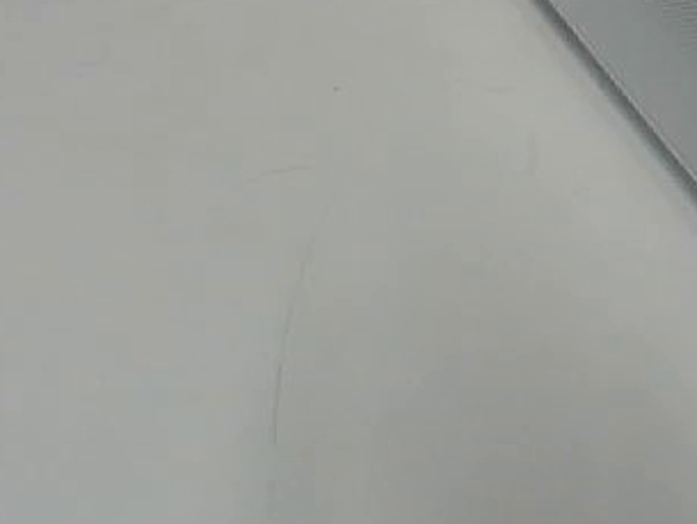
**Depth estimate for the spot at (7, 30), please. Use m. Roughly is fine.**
That's 0.53 m.

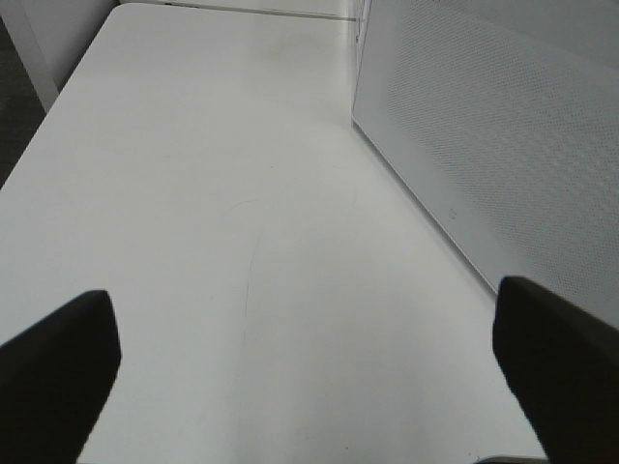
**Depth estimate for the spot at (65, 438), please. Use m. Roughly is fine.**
That's 0.10 m.

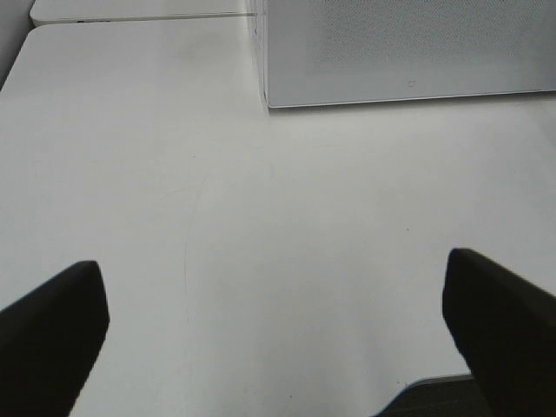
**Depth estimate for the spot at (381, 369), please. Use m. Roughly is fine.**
That's 0.35 m.

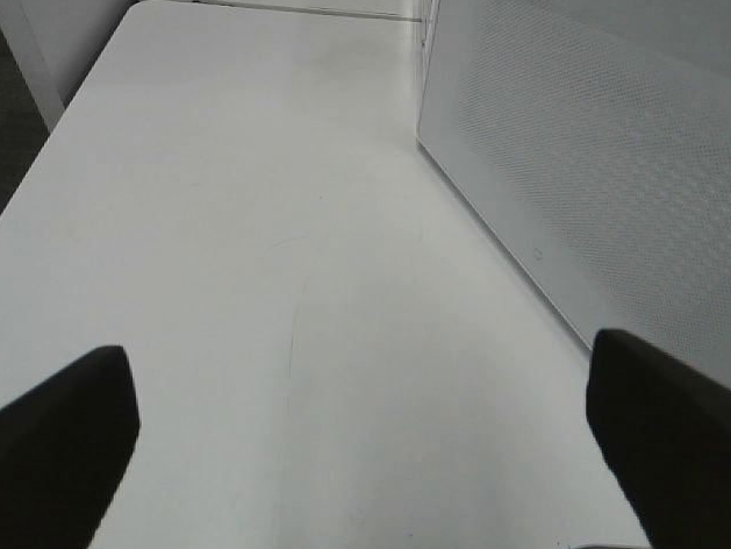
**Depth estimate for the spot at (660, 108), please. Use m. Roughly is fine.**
That's 0.30 m.

